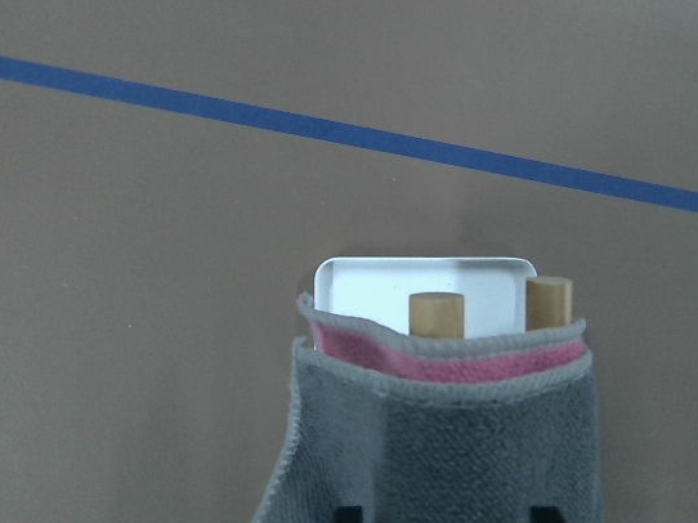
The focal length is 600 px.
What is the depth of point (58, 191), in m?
0.27
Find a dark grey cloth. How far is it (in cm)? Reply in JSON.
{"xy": [401, 448], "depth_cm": 15.3}
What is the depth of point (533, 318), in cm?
19.0
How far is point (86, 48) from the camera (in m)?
0.27
